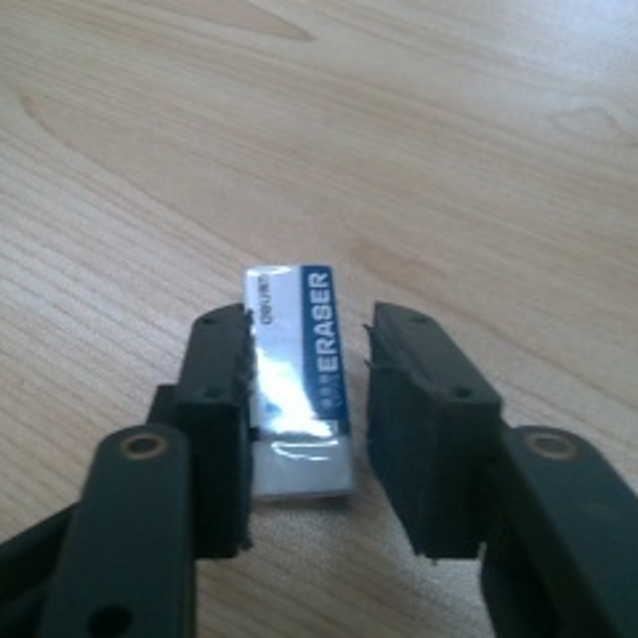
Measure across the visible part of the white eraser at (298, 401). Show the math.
Actual size ≈ 3.7 cm
Opposite edges: (291, 267), (303, 496)
Apparent size = √((303 - 291)² + (496 - 267)²) = 229 px
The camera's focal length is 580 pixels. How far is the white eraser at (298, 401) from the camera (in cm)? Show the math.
Distance from the camera = focal length · actual size / apparent size = 580 · 3.7 / 229 = 9.4 cm
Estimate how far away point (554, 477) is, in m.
0.06
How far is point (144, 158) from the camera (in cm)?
13.6
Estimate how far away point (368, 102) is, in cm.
14.2
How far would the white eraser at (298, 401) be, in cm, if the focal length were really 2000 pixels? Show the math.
Distance from the camera = focal length · actual size / apparent size = 2000 · 3.7 / 229 = 32.3 cm
